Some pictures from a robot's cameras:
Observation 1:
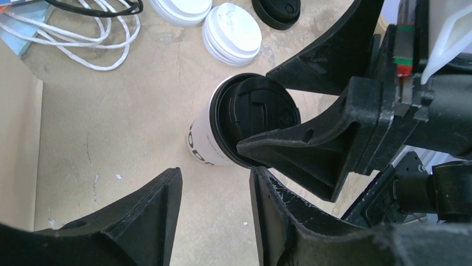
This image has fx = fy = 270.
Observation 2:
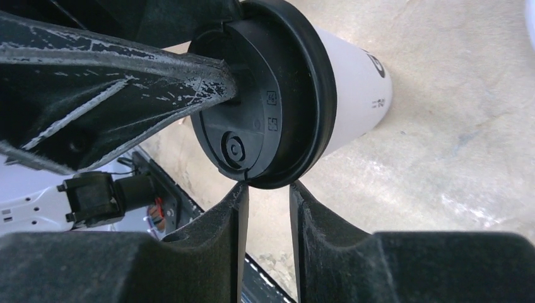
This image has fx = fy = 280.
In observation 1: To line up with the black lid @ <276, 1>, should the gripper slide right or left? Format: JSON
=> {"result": "right"}
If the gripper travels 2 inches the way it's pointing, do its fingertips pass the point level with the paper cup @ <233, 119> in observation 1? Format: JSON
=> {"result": false}
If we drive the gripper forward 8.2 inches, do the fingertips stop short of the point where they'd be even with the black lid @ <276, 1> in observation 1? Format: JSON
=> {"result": true}
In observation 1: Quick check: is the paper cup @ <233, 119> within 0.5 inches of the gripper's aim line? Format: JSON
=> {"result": false}
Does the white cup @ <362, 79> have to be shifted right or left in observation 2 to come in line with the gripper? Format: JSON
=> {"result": "left"}
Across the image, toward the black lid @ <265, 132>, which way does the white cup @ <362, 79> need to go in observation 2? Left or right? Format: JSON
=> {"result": "left"}
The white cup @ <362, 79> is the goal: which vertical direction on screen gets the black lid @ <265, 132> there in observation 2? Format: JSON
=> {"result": "up"}
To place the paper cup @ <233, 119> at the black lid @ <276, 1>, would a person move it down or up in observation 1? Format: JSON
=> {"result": "up"}
